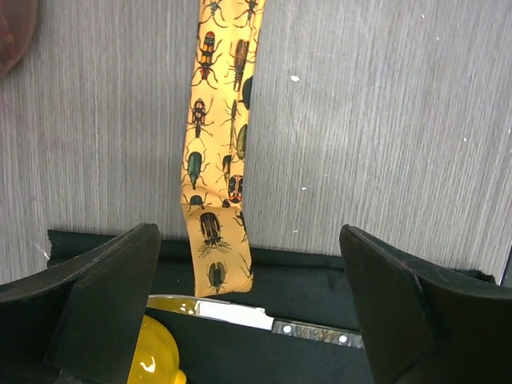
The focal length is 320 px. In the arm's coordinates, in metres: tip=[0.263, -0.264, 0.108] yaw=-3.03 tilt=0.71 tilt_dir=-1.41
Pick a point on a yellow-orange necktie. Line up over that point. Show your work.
Yellow-orange necktie: at (230, 23)
Where the gripper would land: (255, 197)
Gap right in the image ≈ -0.017 m
Gap up in the image ≈ 0.122 m
Image right, in the arm's axes = (cos(yaw), sin(yaw)) = (cos(-3.03), sin(-3.03)) = (-0.994, -0.111)
Image up, in the arm's axes = (-sin(yaw), cos(yaw)) = (0.111, -0.994)
Move = gap right × image right + gap up × image up = -0.017 × (-0.994, -0.111) + 0.122 × (0.111, -0.994) = (0.030, -0.119) m
New position = tip + move = (0.263, -0.264) + (0.030, -0.119) = (0.293, -0.383) m
Distance to move = √(0.030² + (-0.119)²) = 0.123 m
Lined up before the move (within 0.02 m)? 0.123 ≥ 0.02, so no
